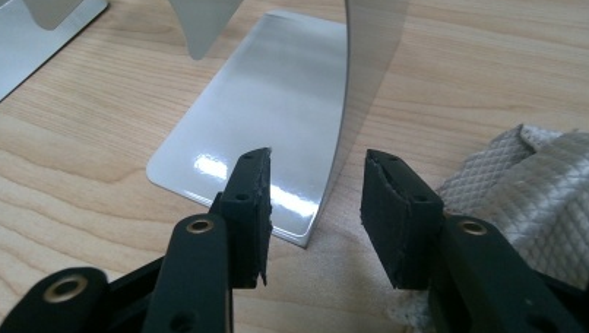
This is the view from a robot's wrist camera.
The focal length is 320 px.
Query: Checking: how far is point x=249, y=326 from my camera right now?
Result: 112 mm
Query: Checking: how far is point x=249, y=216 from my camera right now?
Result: 75 mm
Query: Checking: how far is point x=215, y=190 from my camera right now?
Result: 142 mm
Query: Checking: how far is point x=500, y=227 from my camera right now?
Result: 93 mm
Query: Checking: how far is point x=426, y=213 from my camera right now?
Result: 69 mm
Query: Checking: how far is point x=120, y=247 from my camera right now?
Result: 131 mm
